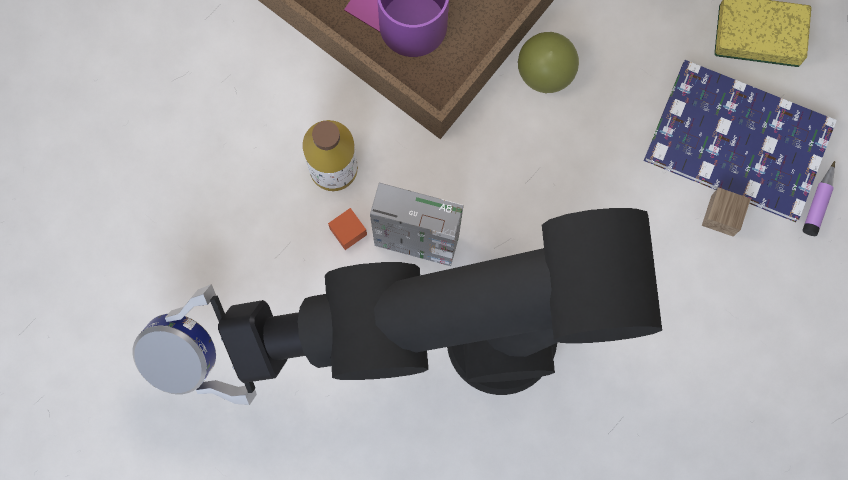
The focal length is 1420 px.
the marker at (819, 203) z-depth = 1.68 meters.
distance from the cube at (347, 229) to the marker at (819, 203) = 0.56 meters.
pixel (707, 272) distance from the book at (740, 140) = 0.16 meters.
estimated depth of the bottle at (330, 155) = 1.58 meters.
